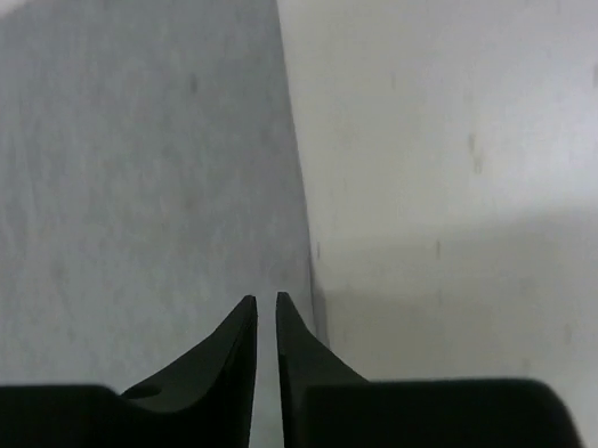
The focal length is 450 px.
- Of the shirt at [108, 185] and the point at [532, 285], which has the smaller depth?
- I'd say the point at [532, 285].
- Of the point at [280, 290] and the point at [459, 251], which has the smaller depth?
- I'd say the point at [459, 251].
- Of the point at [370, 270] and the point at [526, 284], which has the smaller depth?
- I'd say the point at [526, 284].
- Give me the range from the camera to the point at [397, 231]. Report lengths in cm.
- 18.9cm from the camera.
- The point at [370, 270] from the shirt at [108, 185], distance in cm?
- Looks like 16.8cm.
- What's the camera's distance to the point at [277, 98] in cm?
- It's about 21.3cm away.
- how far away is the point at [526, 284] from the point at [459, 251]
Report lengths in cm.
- Around 2.7cm, point to point.
